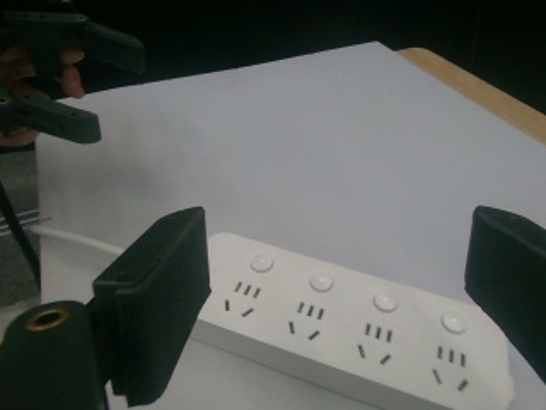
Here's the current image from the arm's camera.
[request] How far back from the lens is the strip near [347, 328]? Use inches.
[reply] 8.6 inches.
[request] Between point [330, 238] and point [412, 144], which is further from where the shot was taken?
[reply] Point [412, 144].
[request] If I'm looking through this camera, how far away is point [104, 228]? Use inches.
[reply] 12.5 inches.
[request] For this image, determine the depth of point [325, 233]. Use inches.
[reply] 12.3 inches.
